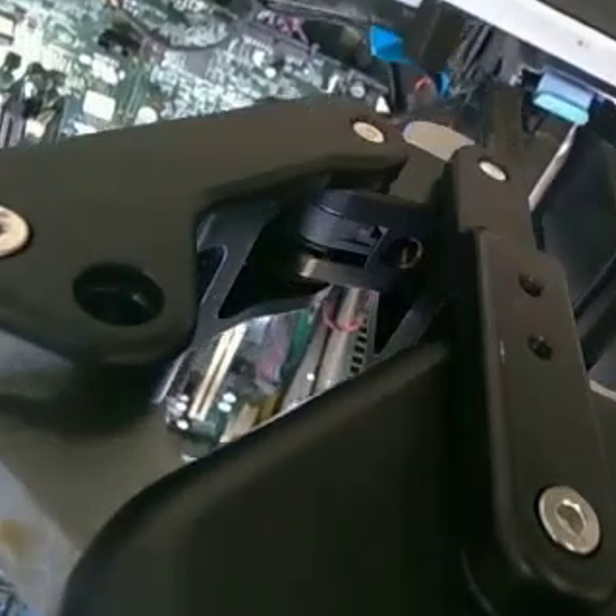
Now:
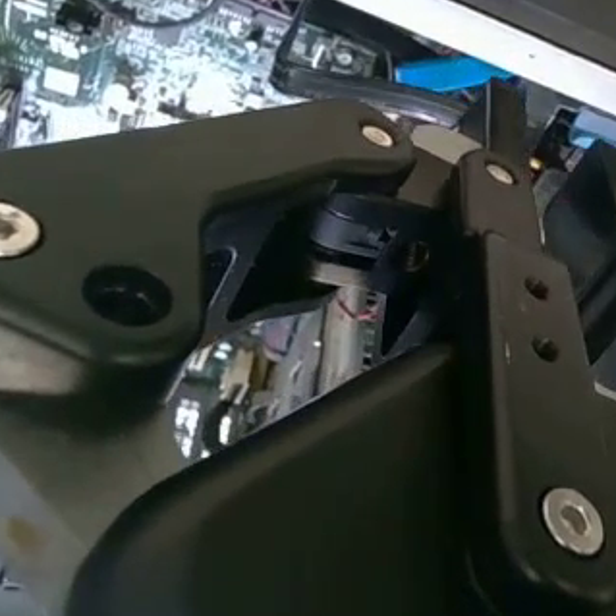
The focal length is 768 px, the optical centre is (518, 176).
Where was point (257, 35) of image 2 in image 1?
[278, 65]
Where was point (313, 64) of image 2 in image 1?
[327, 94]
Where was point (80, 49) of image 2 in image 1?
[118, 74]
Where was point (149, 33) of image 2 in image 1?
[181, 60]
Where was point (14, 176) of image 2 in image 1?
on the gripper
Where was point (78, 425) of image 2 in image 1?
on the gripper
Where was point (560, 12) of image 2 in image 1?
out of view
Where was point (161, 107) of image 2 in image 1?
hidden
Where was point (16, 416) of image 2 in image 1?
on the gripper
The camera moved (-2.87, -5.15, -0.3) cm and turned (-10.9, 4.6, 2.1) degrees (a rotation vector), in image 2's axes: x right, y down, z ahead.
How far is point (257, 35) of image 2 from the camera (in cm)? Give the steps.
Same point in image 1: (278, 65)
Lens distortion: small
Without the rotation = (278, 65) rotated by (10.9, -4.6, -2.1) degrees = (188, -85)
Shift in y = -85 − 35 = -120 px
Pixels from centre = -85 − 176 = -261 px
Depth = (focal length × move down − pixels from centre × move ahead) / shift = (768 × (-5.15) − (-261) × (-0.3)) / (-120) = (-3955.2 − 78.3) / (-120) = -4033.5 / (-120) = 33.6 cm
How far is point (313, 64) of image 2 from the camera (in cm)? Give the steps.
Same point in image 1: (327, 94)
Lens distortion: small
Without the rotation = (327, 94) rotated by (10.9, -4.6, -2.1) degrees = (245, -54)
Shift in y = -54 − 64 = -118 px
Pixels from centre = -54 − 176 = -230 px
Depth = (focal length × move down − pixels from centre × move ahead) / shift = (768 × (-5.15) − (-230) × (-0.3)) / (-118) = (-3955.2 − 69) / (-118) = -4024.2 / (-118) = 34.1 cm
